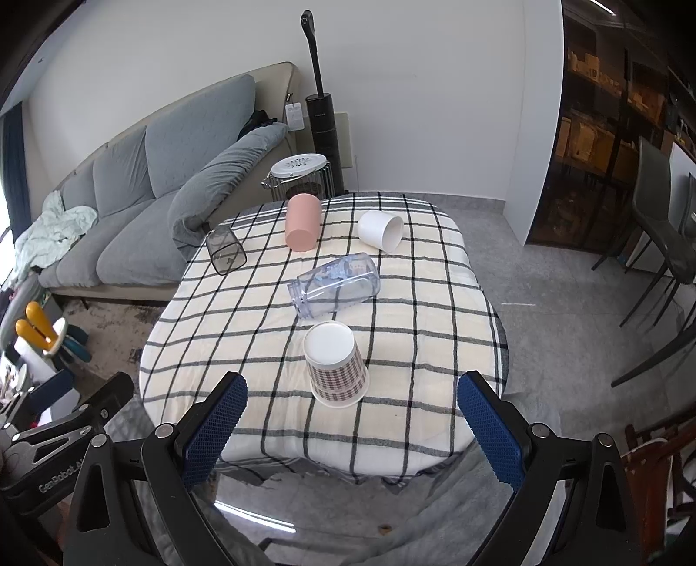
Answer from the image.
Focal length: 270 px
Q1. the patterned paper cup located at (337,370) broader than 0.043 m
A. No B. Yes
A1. B

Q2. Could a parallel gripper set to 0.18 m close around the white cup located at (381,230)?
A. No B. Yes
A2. B

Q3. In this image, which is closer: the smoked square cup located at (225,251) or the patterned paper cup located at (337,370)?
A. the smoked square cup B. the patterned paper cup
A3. B

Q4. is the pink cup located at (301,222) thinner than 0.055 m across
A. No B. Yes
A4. A

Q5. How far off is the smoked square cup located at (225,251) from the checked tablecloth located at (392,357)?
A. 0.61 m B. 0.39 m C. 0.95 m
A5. B

